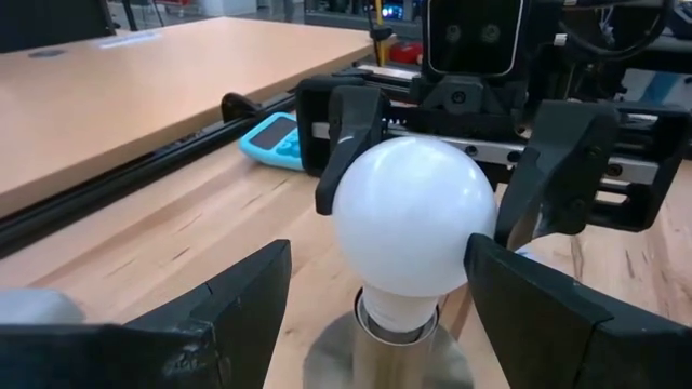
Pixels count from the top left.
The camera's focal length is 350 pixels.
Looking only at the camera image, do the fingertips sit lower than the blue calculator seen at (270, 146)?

yes

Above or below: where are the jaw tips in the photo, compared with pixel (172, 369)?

above

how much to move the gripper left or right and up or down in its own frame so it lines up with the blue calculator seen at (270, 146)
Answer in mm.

left: 104 mm, then down: 29 mm

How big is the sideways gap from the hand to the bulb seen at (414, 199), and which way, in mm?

right: 11 mm

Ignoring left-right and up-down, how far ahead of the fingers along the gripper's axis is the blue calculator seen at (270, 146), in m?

0.316 m

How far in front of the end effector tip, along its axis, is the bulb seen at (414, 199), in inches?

0.4 in

